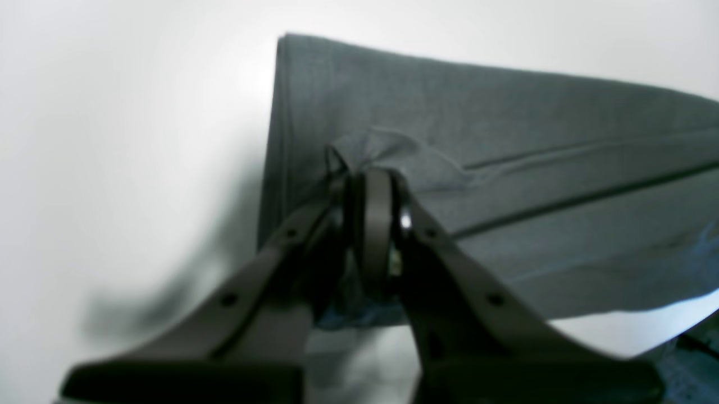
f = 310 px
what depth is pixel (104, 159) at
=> Approximately 0.139 m.
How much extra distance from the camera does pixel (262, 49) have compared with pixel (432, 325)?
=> I'd say 0.059 m.
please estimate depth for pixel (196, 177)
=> It's 0.148 m away.
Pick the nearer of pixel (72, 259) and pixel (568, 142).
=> Looks like pixel (72, 259).
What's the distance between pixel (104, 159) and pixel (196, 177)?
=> It comes to 0.040 m.
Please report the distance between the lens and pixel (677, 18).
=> The camera is 0.176 m from pixel (677, 18).
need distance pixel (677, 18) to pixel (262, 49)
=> It's about 0.238 m.
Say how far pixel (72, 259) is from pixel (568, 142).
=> 0.268 m or so.
